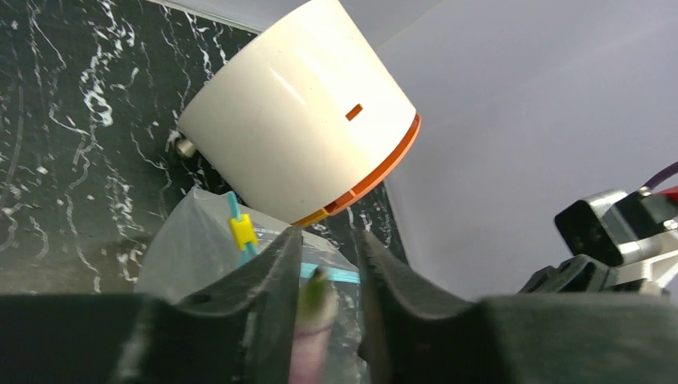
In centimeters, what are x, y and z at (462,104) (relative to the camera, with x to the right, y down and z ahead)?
(26.5, -18.6, 70.5)

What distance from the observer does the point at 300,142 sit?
13.10 inches

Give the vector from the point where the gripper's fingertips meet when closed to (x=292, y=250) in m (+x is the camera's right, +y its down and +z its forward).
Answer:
(-0.013, 0.002, -0.020)

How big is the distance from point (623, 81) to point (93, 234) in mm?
760

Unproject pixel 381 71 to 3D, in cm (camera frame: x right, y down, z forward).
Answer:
(5.4, -13.6, 37.9)

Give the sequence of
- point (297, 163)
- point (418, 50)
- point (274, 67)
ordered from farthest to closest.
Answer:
point (418, 50) → point (297, 163) → point (274, 67)

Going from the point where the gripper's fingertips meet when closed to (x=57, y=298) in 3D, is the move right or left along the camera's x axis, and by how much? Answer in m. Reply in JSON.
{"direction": "left", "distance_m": 0.026}

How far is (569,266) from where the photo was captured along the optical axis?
168 mm

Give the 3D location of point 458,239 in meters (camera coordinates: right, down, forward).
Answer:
(0.264, 0.093, 0.725)

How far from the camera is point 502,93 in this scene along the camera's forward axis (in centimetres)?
65.2

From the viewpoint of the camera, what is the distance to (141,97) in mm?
440

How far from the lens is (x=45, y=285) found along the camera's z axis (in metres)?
0.319

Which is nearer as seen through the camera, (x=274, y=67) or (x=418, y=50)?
(x=274, y=67)

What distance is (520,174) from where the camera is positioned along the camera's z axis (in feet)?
2.099

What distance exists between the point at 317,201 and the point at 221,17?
41.7 cm

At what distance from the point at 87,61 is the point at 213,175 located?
0.198 metres

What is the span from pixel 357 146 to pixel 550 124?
1.485 feet

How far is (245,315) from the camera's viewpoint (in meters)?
0.072

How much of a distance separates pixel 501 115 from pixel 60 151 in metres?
0.686

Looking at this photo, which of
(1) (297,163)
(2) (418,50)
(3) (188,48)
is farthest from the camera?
(2) (418,50)

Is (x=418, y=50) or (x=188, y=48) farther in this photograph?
(x=418, y=50)

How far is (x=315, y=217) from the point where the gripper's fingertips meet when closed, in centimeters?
22.1

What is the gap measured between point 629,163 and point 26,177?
0.792m

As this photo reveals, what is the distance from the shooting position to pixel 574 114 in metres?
0.579

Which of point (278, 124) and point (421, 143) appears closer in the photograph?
point (278, 124)

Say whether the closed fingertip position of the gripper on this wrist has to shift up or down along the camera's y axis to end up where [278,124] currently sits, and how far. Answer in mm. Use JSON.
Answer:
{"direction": "up", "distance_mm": 86}

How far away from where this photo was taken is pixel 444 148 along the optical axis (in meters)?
0.736
